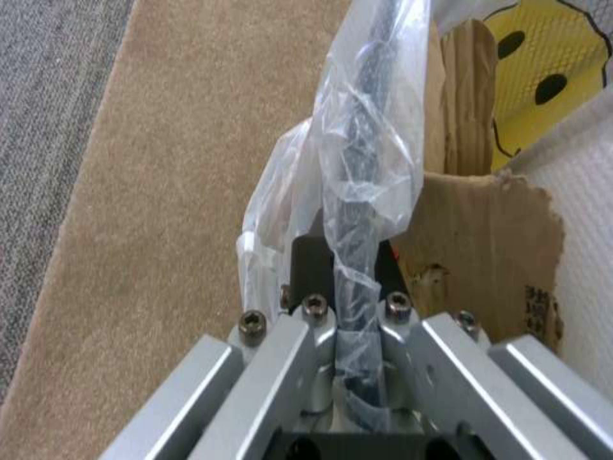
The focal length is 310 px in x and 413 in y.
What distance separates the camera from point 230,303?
0.347 metres

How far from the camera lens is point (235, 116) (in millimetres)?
415

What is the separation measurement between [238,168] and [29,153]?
0.239m

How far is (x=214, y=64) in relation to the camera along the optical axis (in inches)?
17.02

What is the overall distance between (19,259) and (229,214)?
0.220 meters

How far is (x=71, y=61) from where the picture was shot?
40.1cm

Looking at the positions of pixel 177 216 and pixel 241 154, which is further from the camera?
pixel 241 154

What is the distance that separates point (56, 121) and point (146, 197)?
13.7 centimetres

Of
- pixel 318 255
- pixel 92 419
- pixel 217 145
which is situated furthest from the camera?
pixel 217 145

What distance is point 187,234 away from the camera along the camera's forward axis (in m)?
0.360

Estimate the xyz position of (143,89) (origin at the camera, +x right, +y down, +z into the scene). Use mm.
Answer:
(-210, -140, 402)

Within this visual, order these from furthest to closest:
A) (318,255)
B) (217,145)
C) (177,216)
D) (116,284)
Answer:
(217,145), (177,216), (116,284), (318,255)

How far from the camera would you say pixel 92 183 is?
0.356 m

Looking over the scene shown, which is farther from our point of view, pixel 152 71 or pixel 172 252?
pixel 152 71

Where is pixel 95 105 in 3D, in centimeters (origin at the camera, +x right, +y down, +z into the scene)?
(-26.5, -12.0, 38.9)

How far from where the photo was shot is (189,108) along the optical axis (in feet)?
1.331

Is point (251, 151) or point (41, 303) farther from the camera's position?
point (251, 151)

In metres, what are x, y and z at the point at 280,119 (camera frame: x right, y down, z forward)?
(-0.035, -0.115, 0.426)

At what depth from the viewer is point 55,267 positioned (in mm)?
324

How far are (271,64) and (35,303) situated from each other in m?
0.356

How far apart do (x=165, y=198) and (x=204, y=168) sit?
0.053 m

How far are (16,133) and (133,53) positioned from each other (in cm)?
15.2

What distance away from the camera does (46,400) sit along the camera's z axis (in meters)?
0.293
